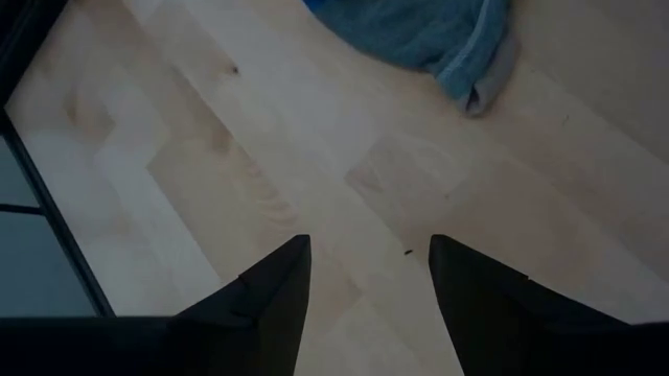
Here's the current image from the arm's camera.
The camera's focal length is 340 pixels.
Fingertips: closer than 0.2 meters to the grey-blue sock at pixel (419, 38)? Yes
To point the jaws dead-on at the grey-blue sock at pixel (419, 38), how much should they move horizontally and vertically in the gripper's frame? Right by 0.041 meters, then up by 0.070 meters
